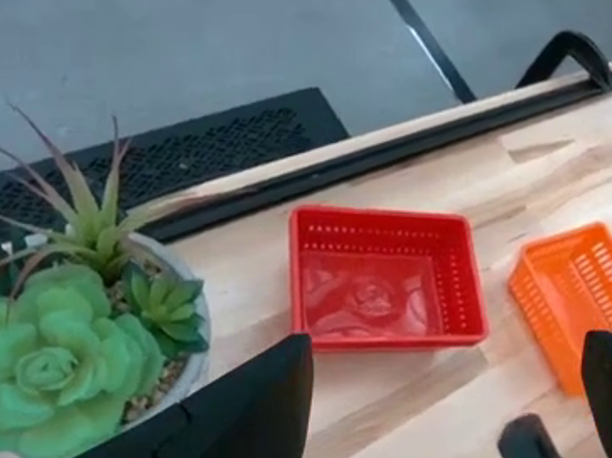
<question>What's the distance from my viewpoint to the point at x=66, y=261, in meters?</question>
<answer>0.303 m</answer>
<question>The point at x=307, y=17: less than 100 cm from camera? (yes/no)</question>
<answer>no</answer>
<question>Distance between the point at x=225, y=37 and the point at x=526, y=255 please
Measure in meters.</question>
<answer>1.479 m</answer>
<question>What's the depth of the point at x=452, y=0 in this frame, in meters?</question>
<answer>2.122 m</answer>
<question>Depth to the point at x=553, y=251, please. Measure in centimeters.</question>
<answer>51.9 cm</answer>
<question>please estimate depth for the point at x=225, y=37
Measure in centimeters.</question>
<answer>176.8 cm</answer>
